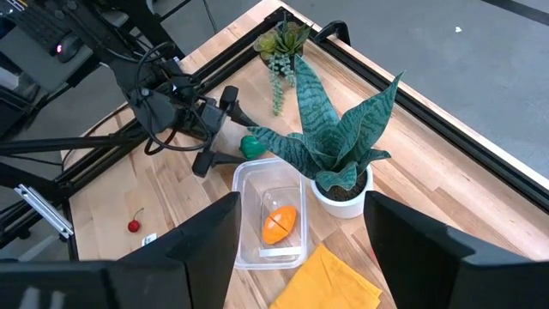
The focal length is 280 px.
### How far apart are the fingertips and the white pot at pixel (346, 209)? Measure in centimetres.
33.6 centimetres

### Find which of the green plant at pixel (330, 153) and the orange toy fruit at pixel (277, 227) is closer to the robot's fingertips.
the green plant

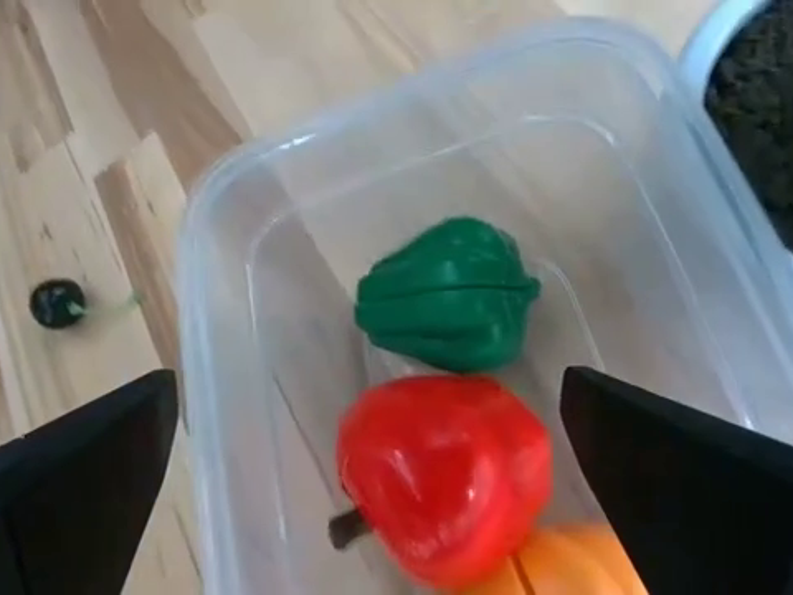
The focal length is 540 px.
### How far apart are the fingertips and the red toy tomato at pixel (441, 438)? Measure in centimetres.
3.5 centimetres

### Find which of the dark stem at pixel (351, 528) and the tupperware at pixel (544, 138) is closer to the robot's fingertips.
the dark stem

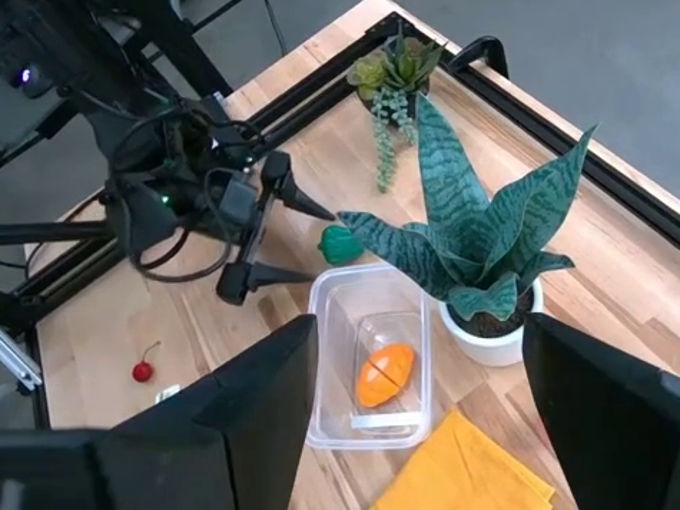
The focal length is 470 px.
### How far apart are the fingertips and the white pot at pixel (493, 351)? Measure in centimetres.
33.7 centimetres

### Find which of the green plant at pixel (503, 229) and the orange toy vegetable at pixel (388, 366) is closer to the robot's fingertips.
the green plant

